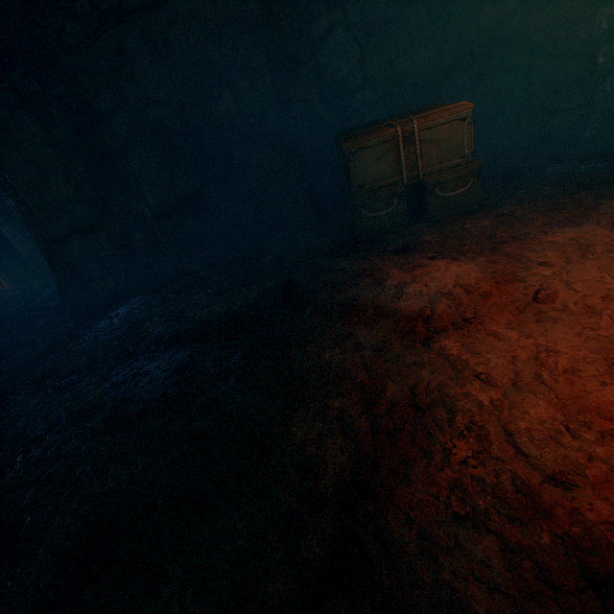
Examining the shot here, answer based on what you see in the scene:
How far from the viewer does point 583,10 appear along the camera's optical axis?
5.92 meters

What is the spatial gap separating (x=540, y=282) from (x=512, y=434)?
2.15 m

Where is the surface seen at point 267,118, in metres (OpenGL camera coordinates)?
(-1.07, 5.05, -8.23)

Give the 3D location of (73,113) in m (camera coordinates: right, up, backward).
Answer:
(-4.84, 4.00, -6.36)

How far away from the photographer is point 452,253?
4.54 metres

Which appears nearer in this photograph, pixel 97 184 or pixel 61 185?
pixel 61 185

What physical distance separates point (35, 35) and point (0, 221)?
835cm

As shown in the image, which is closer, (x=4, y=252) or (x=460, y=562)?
(x=460, y=562)

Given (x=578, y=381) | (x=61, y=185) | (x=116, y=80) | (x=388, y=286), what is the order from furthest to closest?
(x=116, y=80), (x=61, y=185), (x=388, y=286), (x=578, y=381)

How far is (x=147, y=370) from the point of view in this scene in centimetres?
434

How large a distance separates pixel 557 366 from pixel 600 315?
2.67 feet

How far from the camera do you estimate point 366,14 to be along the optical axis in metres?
7.13

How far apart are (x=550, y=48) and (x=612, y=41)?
3.77 feet

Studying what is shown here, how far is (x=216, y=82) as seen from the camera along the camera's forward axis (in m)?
7.34

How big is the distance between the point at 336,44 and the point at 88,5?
509cm

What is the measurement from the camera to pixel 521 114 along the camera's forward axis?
7.39 m

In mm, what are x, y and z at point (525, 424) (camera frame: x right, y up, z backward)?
(1557, -838, -2189)

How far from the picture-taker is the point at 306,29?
279 inches

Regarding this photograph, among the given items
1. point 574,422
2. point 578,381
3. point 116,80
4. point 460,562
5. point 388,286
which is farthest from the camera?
point 116,80

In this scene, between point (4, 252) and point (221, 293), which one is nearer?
point (221, 293)

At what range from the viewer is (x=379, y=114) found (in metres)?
8.38

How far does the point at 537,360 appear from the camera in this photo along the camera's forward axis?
8.79 ft

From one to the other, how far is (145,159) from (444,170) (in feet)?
19.7
